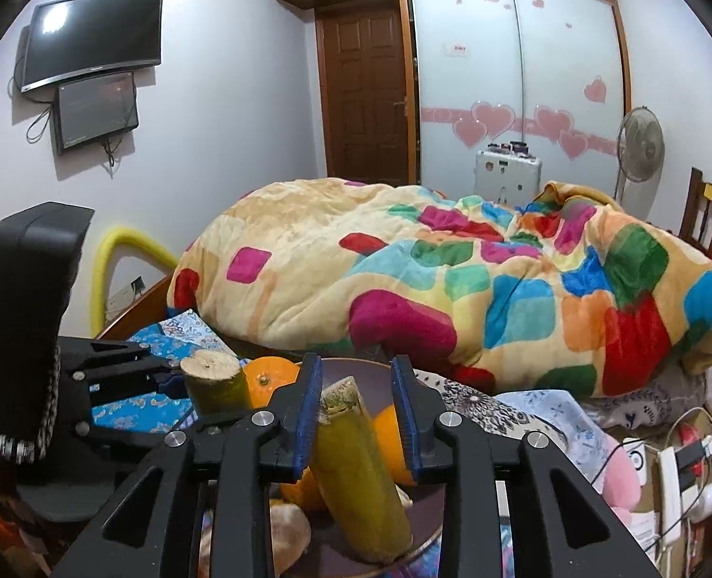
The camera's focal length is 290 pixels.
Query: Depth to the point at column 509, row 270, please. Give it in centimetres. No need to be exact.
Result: 46 centimetres
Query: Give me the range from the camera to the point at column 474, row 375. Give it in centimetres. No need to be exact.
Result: 38 centimetres
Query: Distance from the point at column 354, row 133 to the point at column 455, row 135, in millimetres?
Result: 1082 millimetres
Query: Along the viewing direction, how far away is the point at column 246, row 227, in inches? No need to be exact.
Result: 26 inches
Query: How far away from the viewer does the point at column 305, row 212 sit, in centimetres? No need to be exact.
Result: 72 centimetres
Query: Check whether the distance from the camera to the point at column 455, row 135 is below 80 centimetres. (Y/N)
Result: N
